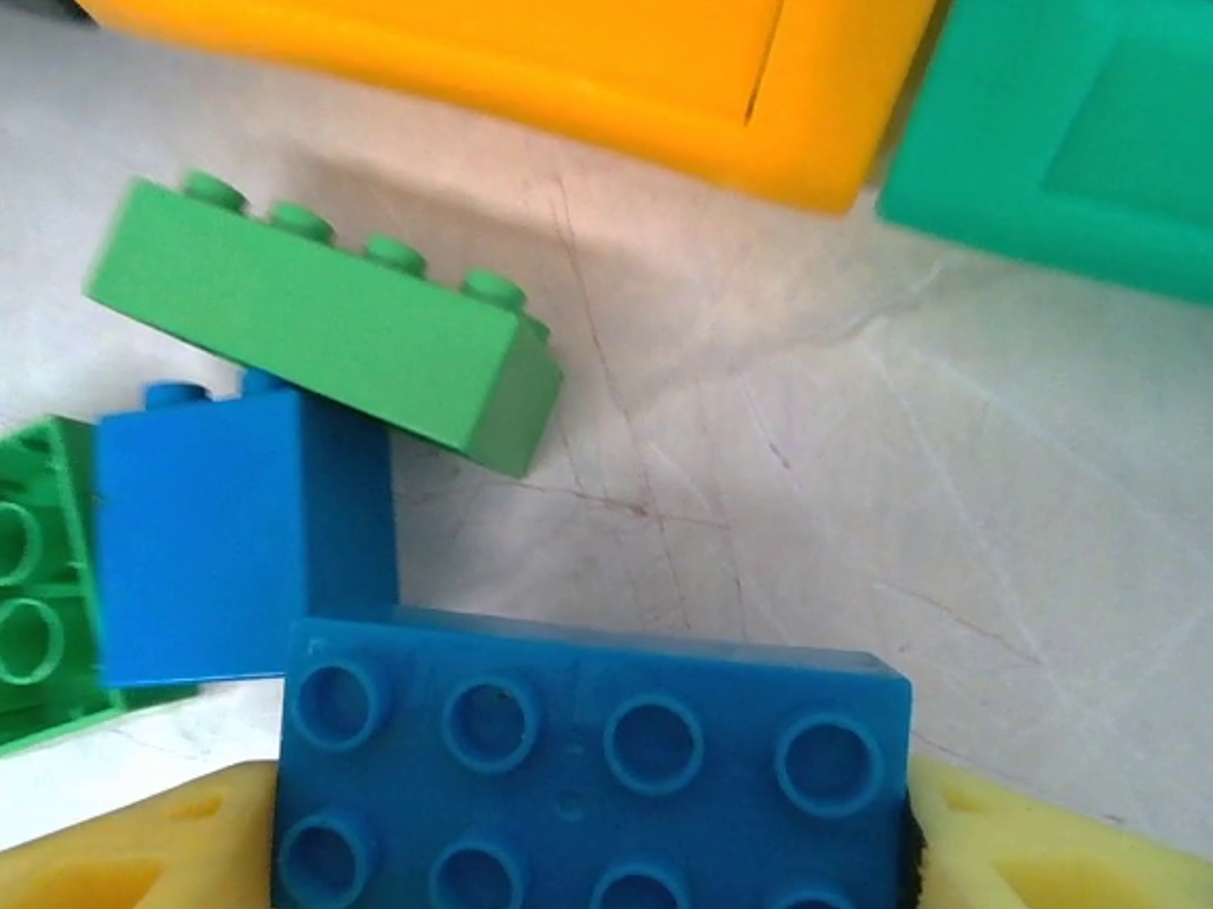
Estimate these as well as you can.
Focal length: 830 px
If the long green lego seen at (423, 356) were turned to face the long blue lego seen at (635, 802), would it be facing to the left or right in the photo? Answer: Right.
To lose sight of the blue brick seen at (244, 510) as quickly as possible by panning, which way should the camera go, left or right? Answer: Right.
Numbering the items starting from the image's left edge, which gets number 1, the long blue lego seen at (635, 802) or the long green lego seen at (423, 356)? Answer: The long green lego.
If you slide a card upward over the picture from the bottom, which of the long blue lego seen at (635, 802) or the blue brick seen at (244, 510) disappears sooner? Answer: The long blue lego.
